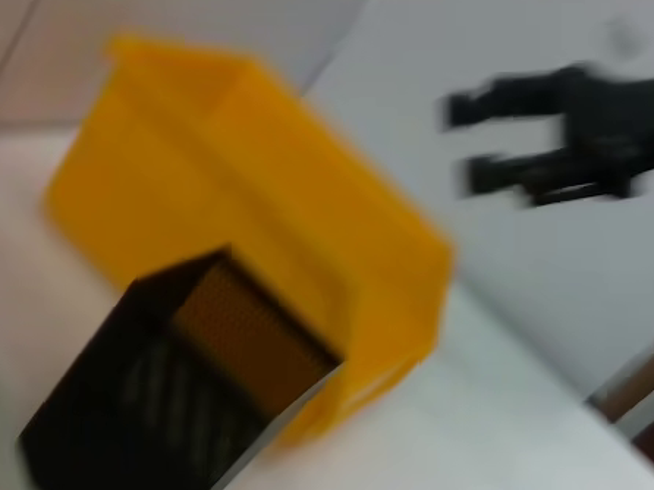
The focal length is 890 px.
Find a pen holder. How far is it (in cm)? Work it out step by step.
Location: (166, 401)
Edge pixels: (93, 336), (235, 473)
Size in the image = √((235 - 93)² + (473 - 336)²) = 197 px
True size ≈ 7.3 cm
Distance = focal length · true size / size in the image = 890 · 7.3 / 197 = 33.0 cm
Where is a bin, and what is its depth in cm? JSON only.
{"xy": [254, 181], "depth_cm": 43.3}
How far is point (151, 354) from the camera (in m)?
0.323
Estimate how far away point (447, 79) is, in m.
0.825
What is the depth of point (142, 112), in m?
0.458
